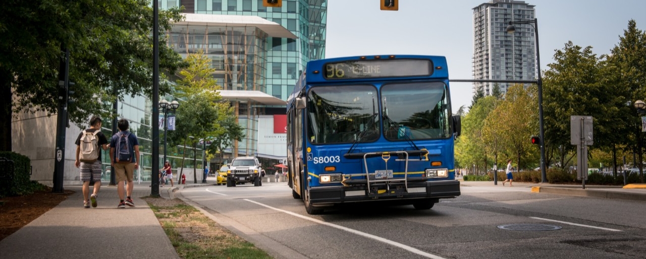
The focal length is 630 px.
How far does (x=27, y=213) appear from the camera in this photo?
39.1 feet

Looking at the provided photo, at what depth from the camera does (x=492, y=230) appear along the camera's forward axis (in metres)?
9.30

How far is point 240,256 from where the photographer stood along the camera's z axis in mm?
6855

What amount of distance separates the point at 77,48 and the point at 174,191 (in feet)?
46.0

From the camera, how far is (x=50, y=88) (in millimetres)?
21062

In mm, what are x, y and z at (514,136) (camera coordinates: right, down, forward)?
(16573, 633, 54531)

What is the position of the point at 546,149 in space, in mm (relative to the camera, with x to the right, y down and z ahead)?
(16478, 1471, 46500)

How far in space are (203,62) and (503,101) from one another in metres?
30.1

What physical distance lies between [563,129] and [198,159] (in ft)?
137

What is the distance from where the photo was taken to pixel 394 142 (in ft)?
38.3

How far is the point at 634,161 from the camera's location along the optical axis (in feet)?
199

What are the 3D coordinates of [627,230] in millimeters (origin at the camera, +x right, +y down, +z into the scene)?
(4422, 1464, 9164)

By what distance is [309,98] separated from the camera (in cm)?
1198

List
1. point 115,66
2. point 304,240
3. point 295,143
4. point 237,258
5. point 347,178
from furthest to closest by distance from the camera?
point 115,66
point 295,143
point 347,178
point 304,240
point 237,258

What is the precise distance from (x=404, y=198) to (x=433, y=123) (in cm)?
151

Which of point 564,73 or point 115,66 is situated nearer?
point 115,66

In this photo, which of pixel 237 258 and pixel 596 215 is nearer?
pixel 237 258

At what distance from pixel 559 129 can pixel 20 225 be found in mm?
31016

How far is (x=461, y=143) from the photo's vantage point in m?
75.2

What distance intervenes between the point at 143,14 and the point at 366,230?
16207mm

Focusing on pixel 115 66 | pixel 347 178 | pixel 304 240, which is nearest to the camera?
pixel 304 240

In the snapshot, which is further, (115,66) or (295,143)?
(115,66)

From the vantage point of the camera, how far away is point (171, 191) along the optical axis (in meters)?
24.8
